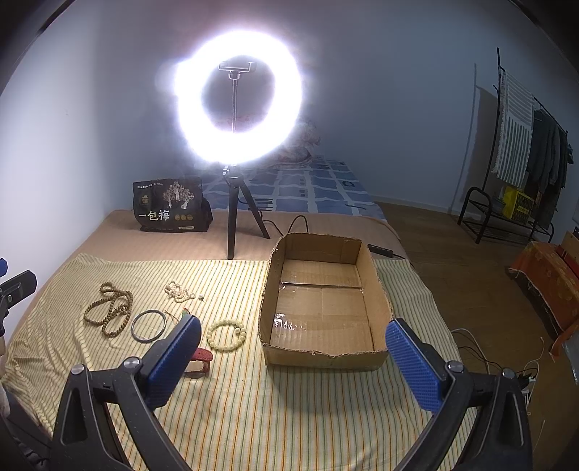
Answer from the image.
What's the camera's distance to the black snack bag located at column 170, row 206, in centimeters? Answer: 53.5cm.
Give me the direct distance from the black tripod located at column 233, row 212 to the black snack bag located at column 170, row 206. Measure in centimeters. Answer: 21.4cm.
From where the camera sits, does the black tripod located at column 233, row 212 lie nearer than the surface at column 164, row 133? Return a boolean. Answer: True
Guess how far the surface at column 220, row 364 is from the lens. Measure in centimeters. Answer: 27.2cm.
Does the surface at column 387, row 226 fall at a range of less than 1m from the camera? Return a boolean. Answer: True
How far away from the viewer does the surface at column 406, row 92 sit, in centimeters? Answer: 122.3cm.
